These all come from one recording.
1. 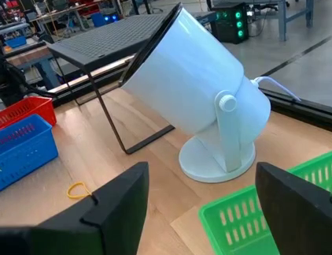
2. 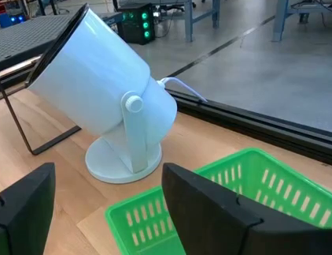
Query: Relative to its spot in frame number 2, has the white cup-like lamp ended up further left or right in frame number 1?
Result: right
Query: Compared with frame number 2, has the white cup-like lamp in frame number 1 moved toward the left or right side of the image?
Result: right
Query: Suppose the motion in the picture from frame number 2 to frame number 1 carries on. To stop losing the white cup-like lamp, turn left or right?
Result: right
